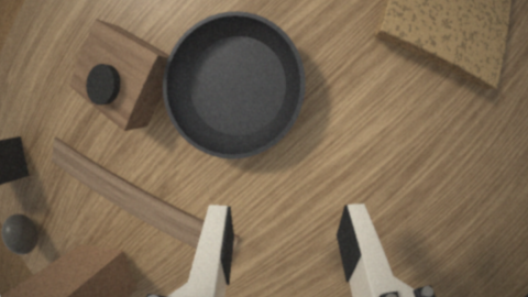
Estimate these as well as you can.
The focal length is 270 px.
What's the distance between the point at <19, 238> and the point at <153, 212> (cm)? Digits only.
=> 22.0
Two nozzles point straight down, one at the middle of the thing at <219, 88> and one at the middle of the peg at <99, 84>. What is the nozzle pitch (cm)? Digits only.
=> 9.8
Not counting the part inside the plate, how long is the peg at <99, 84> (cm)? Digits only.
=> 0.8
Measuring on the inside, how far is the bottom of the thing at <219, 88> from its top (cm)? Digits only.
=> 1.7
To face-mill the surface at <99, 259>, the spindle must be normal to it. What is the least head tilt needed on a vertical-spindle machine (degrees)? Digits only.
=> 90
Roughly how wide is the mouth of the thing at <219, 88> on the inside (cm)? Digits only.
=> 9.4
